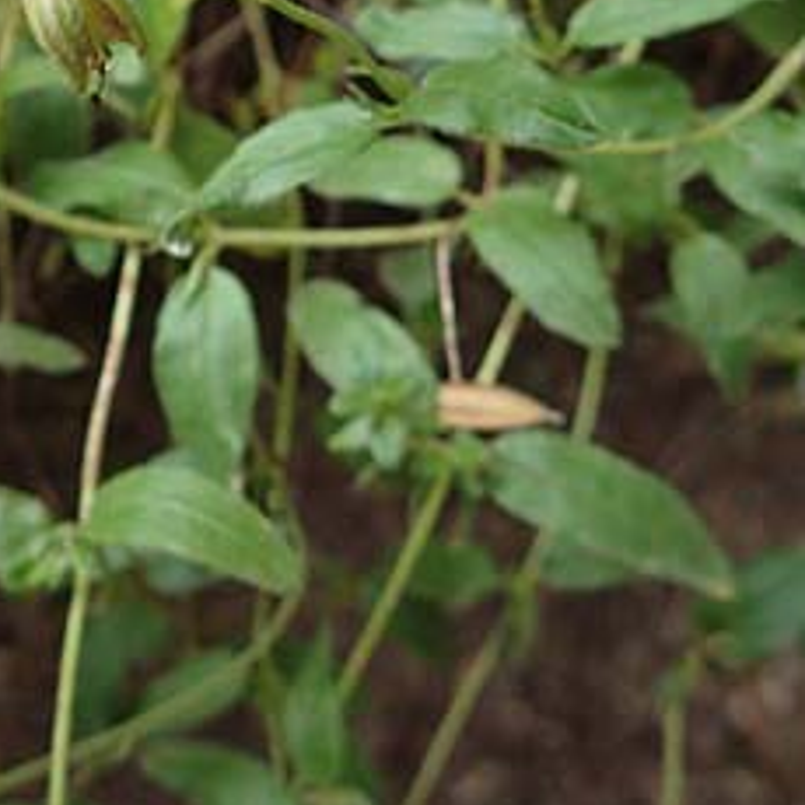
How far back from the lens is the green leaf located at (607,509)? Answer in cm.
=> Around 19 centimeters.
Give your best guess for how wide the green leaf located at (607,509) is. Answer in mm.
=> Around 6 millimeters.
